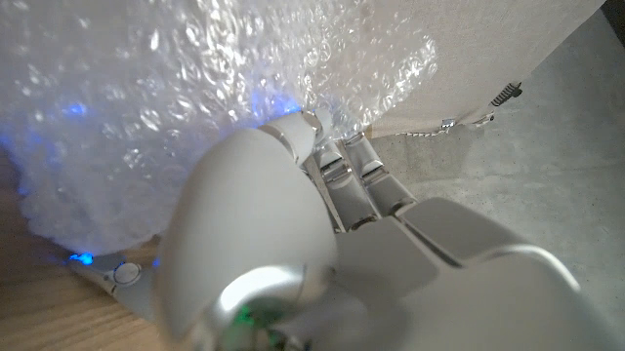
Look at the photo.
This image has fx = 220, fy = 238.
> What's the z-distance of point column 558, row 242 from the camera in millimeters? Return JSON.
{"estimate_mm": 839}
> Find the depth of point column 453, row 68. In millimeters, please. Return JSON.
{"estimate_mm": 671}
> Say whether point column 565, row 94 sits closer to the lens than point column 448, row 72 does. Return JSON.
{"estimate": false}
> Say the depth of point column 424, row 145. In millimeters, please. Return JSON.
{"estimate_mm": 1014}
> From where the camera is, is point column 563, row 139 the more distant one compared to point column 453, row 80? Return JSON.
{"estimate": true}
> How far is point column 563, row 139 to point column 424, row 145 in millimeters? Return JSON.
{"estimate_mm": 554}
